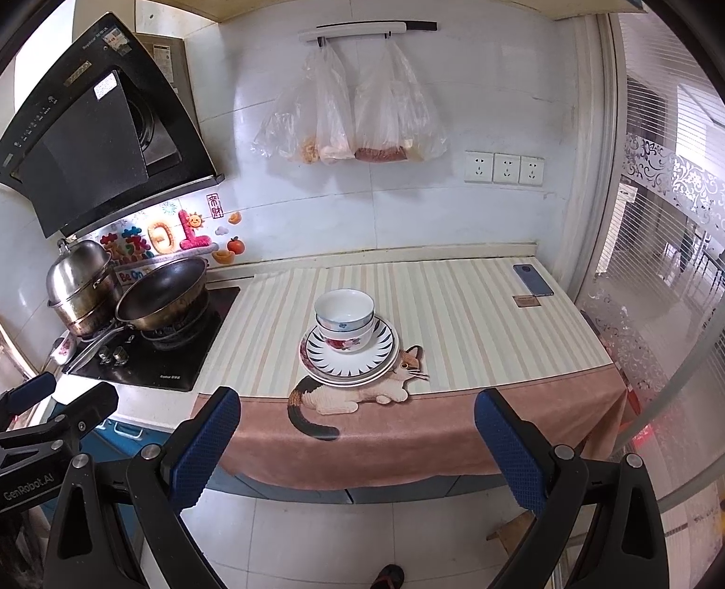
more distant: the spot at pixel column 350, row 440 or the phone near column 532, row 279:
the phone near column 532, row 279
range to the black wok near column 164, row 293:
72.7 cm
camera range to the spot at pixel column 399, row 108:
55.4 cm
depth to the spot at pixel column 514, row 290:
73.0 cm
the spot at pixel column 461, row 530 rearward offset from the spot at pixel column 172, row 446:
73.4 cm
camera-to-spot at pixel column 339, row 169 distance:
72.5 cm
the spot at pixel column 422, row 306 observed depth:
71.5 cm
